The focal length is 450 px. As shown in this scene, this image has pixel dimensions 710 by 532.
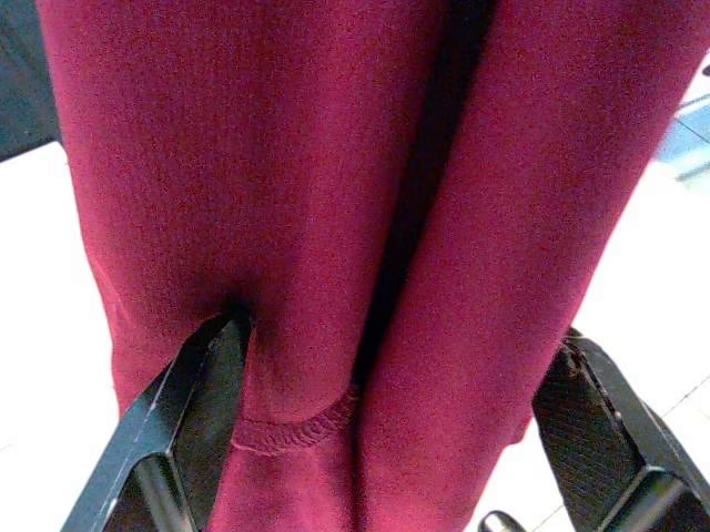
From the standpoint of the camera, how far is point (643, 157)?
0.063 meters

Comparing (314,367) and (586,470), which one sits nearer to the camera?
(586,470)

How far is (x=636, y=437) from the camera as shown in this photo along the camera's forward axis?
6.7 cm

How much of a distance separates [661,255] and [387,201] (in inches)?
40.81

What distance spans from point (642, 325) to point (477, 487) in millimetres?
909

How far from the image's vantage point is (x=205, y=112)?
0.070 metres

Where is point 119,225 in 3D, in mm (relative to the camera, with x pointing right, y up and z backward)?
(-43, 7, -80)

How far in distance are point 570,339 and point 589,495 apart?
2.6 cm

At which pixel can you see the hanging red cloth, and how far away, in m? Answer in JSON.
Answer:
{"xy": [366, 223], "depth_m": 0.084}

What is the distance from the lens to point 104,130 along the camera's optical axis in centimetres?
7.0

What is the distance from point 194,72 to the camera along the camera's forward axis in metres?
0.066

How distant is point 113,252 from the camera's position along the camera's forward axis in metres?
0.084

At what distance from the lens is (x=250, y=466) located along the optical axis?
4.77 inches

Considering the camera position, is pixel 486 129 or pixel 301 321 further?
pixel 301 321

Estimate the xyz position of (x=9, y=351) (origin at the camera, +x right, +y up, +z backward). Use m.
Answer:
(-0.635, -0.161, -0.814)

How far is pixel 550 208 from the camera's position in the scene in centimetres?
6.5

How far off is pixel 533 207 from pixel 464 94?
0.077 feet
